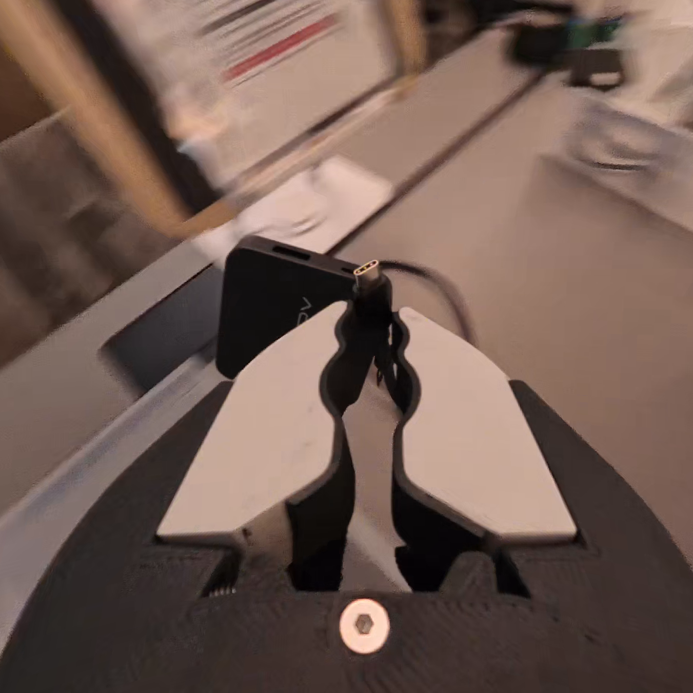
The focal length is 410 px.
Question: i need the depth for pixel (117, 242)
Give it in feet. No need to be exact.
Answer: 6

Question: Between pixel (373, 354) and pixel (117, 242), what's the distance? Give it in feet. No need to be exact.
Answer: 6

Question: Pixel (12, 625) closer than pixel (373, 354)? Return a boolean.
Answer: false

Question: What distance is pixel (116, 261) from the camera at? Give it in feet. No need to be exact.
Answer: 5

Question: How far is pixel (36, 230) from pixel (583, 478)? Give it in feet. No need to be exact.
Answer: 7

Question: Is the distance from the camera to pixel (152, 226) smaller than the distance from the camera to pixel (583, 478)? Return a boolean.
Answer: false

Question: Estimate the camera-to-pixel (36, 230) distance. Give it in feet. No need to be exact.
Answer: 6

